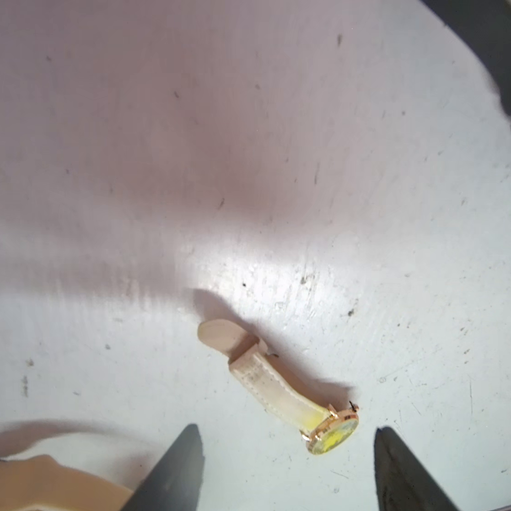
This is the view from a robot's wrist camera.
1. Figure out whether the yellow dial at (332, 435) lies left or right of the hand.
right
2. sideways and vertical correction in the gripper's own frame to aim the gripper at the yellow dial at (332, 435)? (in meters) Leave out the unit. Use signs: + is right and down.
0.025, 0.060
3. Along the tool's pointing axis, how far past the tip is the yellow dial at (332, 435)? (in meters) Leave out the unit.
0.047
